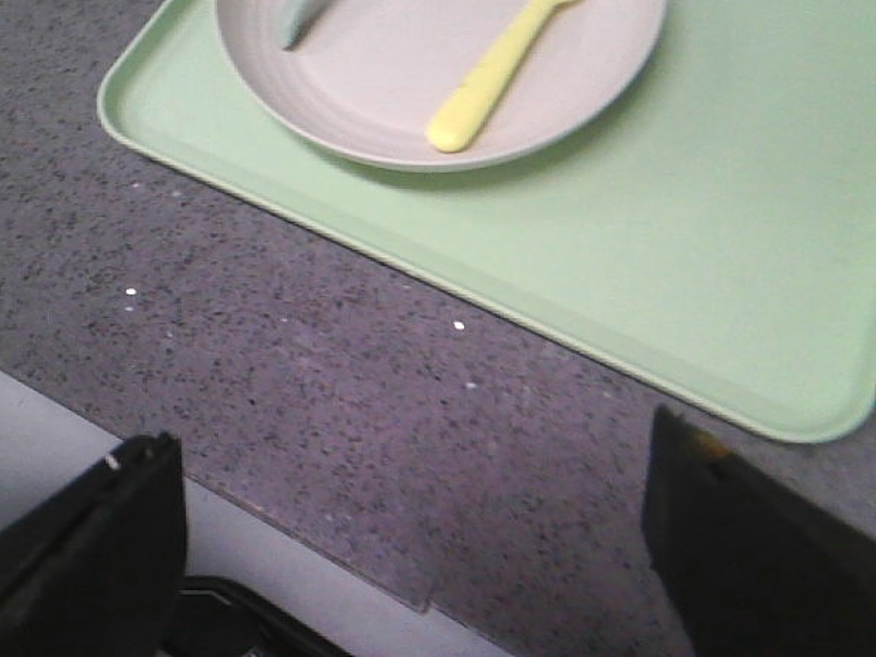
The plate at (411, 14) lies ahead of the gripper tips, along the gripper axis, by 32.4 centimeters.
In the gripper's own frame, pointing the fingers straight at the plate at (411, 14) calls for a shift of 0.3 centimeters to the right and 6.8 centimeters up.
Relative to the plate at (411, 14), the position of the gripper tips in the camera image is lower.
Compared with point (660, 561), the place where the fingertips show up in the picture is higher.
